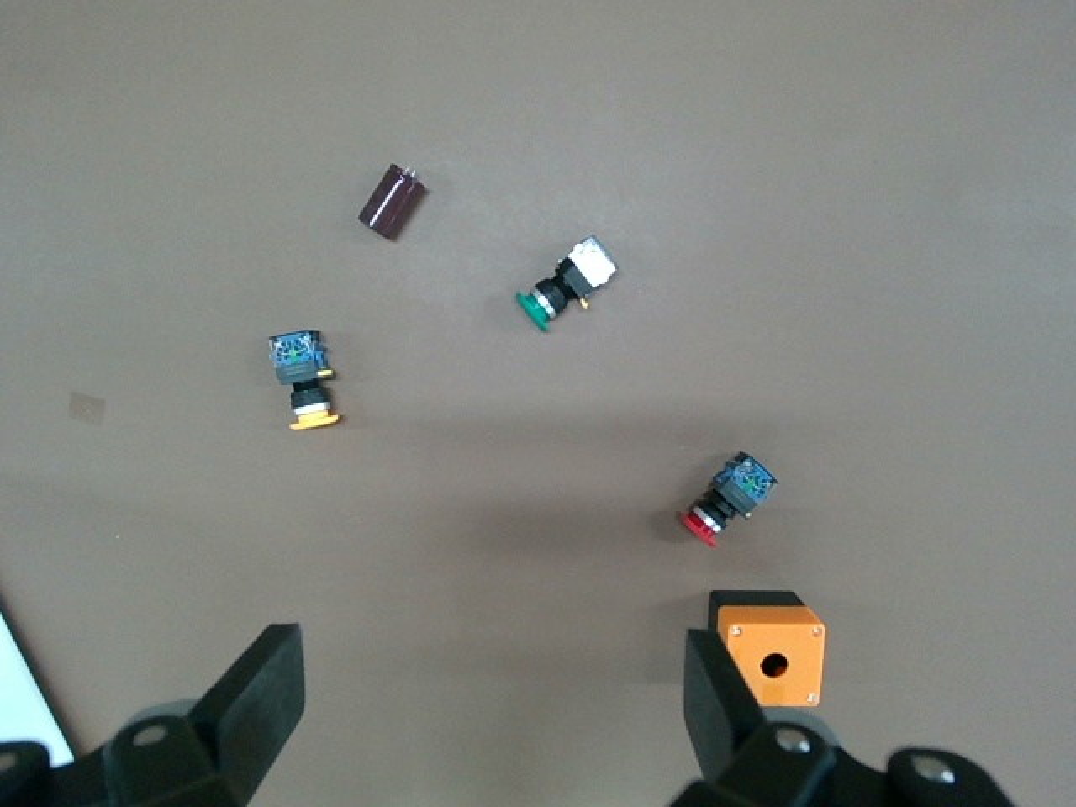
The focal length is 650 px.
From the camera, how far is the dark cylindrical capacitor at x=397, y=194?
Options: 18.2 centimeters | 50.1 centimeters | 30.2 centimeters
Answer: 50.1 centimeters
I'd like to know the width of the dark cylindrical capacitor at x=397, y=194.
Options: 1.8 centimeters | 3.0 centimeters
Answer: 3.0 centimeters
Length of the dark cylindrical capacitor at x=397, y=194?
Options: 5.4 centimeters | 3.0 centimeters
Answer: 5.4 centimeters
